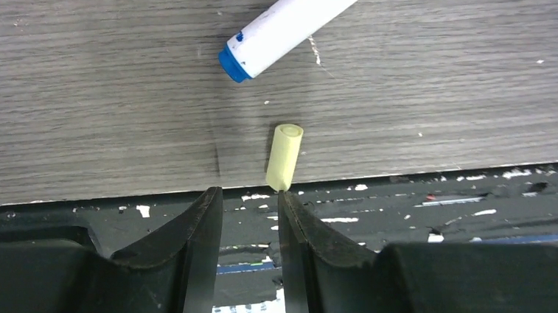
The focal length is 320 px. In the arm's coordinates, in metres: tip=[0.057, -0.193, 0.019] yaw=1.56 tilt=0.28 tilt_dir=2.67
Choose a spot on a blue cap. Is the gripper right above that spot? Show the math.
Blue cap: pixel (234, 70)
Going straight down, the gripper lands at: (244, 183)
Error right in the image: about -0.005 m
Error up in the image: about 0.063 m
Image right, in the arm's axes = (cos(yaw), sin(yaw)) = (cos(1.56), sin(1.56)) = (0.011, 1.000)
Image up, in the arm's axes = (-sin(yaw), cos(yaw)) = (-1.000, 0.011)
Move = error right * image right + error up * image up = -0.005 * (0.011, 1.000) + 0.063 * (-1.000, 0.011) = (-0.063, -0.004) m
Target = tip + move = (0.057, -0.193) + (-0.063, -0.004) = (-0.006, -0.197) m
Length of the move = sqrt((-0.063)^2 + (-0.004)^2) = 0.063 m
Lined up (within 0.02 m)? 0.063 >= 0.02, so no
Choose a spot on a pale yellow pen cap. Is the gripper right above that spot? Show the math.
Pale yellow pen cap: pixel (288, 132)
Going straight down, the gripper lands at: (244, 183)
Error right in the image: about 0.019 m
Error up in the image: about 0.031 m
Image right, in the arm's axes = (cos(yaw), sin(yaw)) = (cos(1.56), sin(1.56)) = (0.011, 1.000)
Image up, in the arm's axes = (-sin(yaw), cos(yaw)) = (-1.000, 0.011)
Move = error right * image right + error up * image up = 0.019 * (0.011, 1.000) + 0.031 * (-1.000, 0.011) = (-0.031, 0.019) m
Target = tip + move = (0.057, -0.193) + (-0.031, 0.019) = (0.026, -0.174) m
Length of the move = sqrt((-0.031)^2 + 0.019^2) = 0.036 m
Lined up (within 0.02 m)? 0.036 >= 0.02, so no
